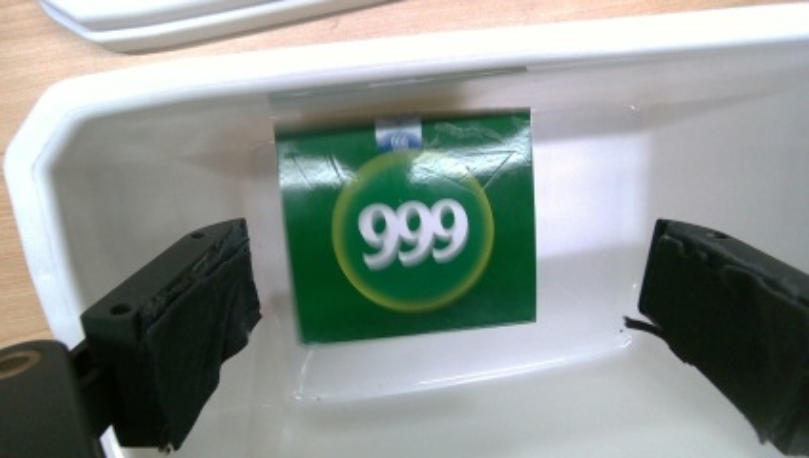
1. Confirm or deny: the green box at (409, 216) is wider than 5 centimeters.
yes
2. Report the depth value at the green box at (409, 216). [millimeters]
134 millimeters
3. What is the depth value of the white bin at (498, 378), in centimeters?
24.6 centimeters
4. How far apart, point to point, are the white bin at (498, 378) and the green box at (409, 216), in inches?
6.1 inches
